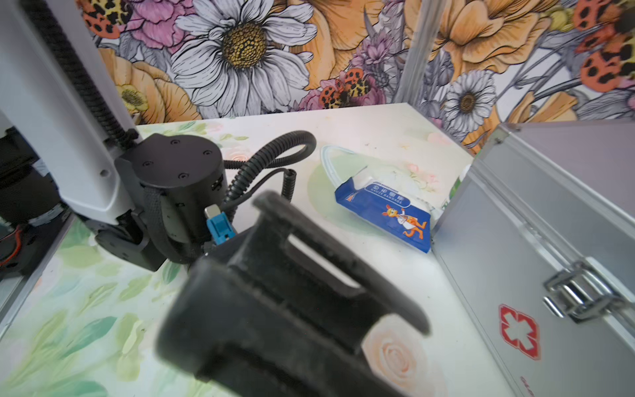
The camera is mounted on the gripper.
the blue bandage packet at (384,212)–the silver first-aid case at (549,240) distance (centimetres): 16.4
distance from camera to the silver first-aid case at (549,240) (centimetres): 16.0
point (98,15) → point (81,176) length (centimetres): 46.5
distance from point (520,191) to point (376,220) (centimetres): 15.2
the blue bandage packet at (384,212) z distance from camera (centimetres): 30.6
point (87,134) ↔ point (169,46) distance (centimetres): 44.2
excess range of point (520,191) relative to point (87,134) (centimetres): 2.5
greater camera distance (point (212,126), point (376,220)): point (212,126)
